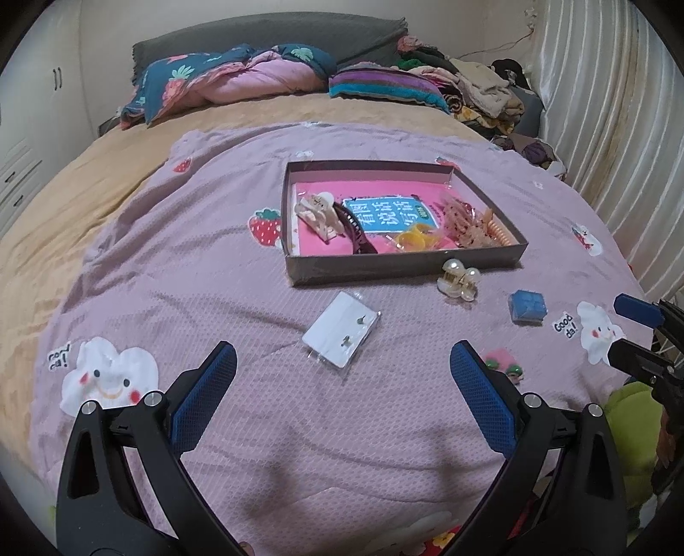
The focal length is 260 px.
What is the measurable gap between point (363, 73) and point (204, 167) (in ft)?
3.29

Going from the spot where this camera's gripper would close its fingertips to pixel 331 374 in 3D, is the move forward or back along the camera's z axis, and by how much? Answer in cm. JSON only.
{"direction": "forward", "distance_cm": 6.8}

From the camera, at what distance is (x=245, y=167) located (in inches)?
16.48

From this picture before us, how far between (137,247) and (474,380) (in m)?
0.38

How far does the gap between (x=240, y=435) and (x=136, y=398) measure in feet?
0.34

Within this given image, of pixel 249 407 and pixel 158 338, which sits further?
pixel 158 338

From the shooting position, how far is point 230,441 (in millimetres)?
153

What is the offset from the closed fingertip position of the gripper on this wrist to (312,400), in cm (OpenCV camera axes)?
(-2.2, 6.2, 5.1)

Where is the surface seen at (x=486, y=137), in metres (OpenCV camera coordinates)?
(1.027, -0.961, 1.486)

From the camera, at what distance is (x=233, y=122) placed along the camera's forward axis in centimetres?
72.1

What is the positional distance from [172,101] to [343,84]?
2.611 feet

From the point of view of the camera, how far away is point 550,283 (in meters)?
0.28

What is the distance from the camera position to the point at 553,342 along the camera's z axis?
22.2cm

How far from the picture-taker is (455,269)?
25.3cm

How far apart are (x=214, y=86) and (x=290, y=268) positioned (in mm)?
1176

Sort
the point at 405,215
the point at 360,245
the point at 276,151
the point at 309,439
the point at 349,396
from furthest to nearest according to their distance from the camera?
the point at 276,151, the point at 405,215, the point at 360,245, the point at 349,396, the point at 309,439

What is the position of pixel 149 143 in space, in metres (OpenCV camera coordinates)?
(-0.674, -0.456, 0.657)

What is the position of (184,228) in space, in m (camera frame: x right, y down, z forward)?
(-0.208, -0.059, 0.303)

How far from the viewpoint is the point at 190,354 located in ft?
0.64

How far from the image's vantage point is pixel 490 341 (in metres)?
0.23

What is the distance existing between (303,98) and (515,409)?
128.5 cm

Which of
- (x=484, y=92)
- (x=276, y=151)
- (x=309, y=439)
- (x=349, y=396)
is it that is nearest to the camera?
(x=309, y=439)

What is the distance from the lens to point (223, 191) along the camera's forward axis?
0.36 metres

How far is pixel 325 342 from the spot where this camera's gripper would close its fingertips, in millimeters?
78

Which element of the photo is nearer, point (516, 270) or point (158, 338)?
point (158, 338)

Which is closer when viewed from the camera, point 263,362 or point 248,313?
point 263,362

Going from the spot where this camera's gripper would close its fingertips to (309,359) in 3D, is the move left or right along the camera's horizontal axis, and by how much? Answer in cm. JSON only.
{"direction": "left", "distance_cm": 2.6}
